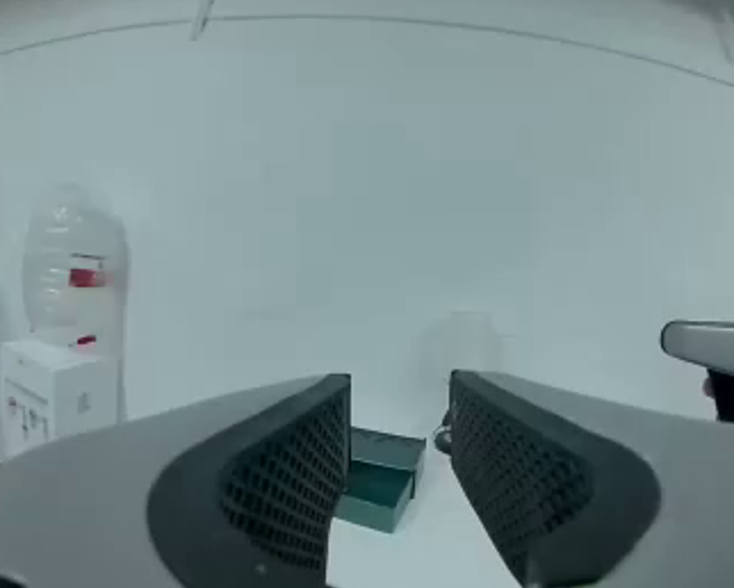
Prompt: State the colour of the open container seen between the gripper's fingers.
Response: It is dark green, with a teal tint.

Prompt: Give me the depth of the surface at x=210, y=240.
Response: About 112.3 cm.

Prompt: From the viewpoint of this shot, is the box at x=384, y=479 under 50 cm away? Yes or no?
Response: no

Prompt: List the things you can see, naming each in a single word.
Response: Gripper, box, plastic, container, wall

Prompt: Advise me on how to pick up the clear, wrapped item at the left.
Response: Grip it gently, since the clear plastic looks thin and could crumple under a hard squeeze.

